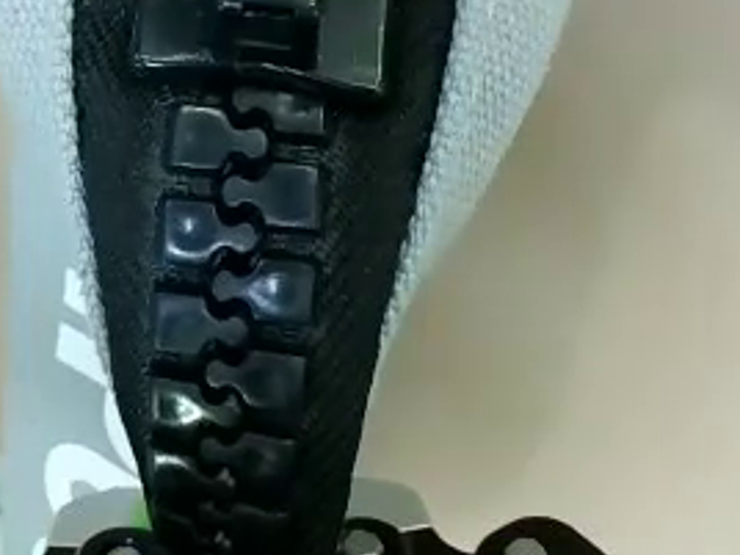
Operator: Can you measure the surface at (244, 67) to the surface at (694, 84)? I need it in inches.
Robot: 4.8 inches.
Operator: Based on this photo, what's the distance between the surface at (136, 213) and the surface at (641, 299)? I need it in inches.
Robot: 5.6 inches.
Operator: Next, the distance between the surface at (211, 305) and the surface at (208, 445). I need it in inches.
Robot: 0.6 inches.
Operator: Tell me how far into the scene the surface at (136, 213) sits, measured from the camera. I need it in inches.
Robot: 3.5 inches.
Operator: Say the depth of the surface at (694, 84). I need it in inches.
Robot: 7.1 inches.
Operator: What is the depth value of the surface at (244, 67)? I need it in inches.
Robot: 3.3 inches.
